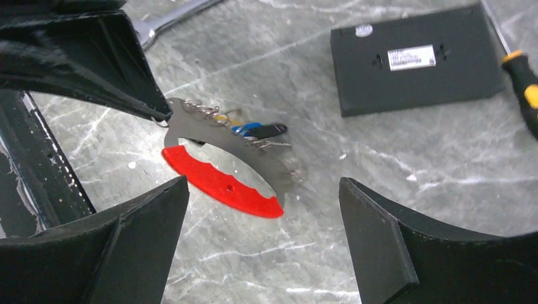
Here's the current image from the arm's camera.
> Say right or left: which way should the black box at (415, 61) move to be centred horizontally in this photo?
left
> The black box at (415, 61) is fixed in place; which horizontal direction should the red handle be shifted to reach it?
right
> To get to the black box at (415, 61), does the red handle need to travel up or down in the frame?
up
